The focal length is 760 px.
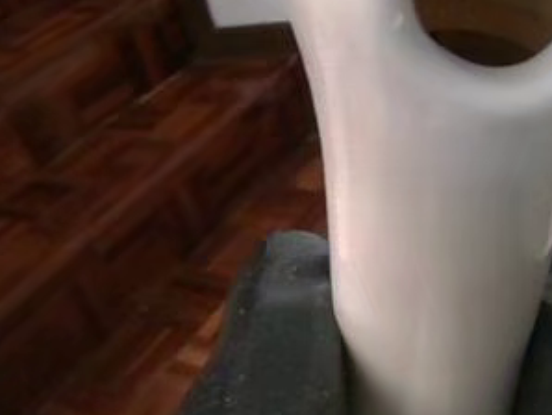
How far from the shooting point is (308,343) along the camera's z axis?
0.243ft

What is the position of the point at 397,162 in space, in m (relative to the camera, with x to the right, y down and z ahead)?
(0.010, -0.004, 0.060)

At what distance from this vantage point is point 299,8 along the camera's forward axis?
0.062m

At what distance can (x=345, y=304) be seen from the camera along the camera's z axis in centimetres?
7.3

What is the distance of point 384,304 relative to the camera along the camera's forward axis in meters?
0.069

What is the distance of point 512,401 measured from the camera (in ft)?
0.230

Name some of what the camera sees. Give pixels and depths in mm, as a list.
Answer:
- white broom handle [458,152]: 56 mm

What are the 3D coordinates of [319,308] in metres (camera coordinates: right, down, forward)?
(0.005, 0.010, 0.078)

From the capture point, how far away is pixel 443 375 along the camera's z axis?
0.073 meters

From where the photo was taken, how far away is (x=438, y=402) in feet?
0.244

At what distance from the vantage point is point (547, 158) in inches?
2.35
